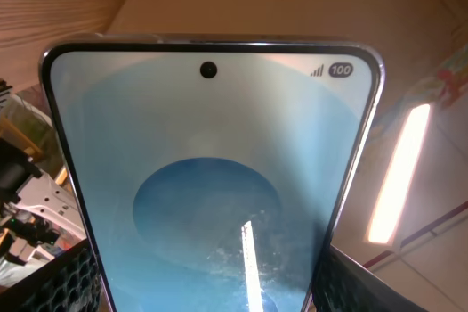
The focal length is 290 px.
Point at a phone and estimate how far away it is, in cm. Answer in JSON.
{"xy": [212, 127], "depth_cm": 6.8}
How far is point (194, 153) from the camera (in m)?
0.072
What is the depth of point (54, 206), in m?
0.450
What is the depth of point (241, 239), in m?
0.086
